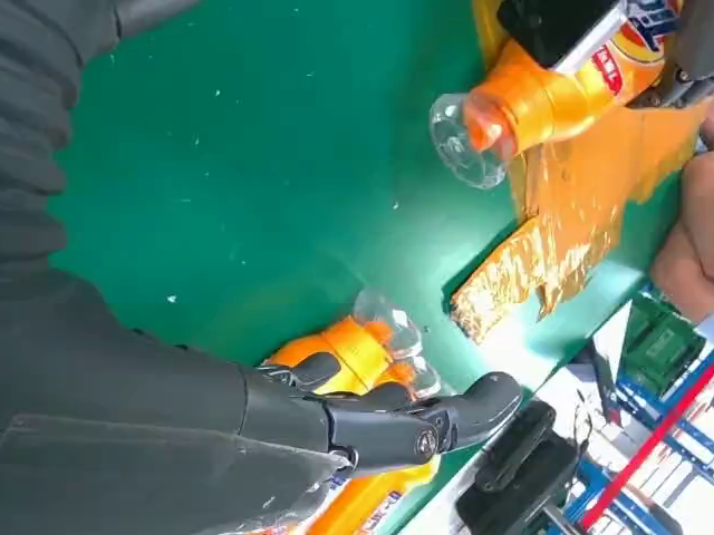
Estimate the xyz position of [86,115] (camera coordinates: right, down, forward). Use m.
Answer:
(-0.113, -0.064, 0.212)

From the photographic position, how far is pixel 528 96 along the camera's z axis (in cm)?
28.2

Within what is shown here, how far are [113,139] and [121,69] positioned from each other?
3.1 cm

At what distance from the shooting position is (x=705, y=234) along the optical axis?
711 millimetres

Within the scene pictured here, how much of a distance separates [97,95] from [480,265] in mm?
362

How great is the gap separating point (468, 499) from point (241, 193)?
34.69 inches

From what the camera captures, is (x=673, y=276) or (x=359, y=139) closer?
(x=359, y=139)

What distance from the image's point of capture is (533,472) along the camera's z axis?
890 mm

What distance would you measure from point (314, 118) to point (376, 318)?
15.8 centimetres

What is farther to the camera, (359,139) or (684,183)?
(684,183)

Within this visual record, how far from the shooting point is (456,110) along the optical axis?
0.952 feet

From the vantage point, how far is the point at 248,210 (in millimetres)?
285

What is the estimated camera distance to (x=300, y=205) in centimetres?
30.5

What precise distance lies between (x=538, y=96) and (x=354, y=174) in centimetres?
12.3

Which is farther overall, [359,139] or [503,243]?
[503,243]

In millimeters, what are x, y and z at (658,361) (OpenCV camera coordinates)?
(1646, 515, 2485)

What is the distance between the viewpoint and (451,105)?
293mm

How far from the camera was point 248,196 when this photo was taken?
280mm

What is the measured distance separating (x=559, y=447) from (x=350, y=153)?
2.740 feet

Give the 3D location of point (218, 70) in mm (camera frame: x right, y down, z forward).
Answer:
(-65, -92, 232)

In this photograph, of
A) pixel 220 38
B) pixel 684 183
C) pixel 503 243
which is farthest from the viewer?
pixel 684 183

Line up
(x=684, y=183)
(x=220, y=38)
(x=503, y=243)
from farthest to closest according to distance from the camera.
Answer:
(x=684, y=183) → (x=503, y=243) → (x=220, y=38)

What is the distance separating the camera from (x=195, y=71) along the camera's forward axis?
22.7 cm
